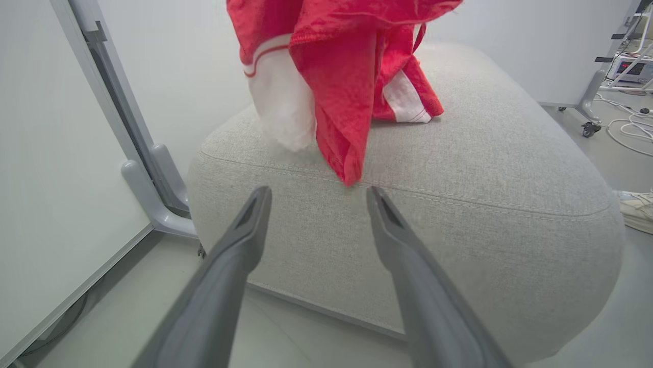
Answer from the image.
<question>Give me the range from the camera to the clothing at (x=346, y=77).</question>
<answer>Approximately 20.0 centimetres.</answer>
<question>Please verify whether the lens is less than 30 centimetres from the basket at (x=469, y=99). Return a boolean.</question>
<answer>I can't tell, because I don't see any basket.</answer>
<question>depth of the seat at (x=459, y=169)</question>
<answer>25.9 centimetres.</answer>
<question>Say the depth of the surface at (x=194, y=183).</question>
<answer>It's about 36.5 centimetres away.</answer>
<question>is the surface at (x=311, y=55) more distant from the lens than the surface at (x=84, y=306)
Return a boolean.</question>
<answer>False</answer>
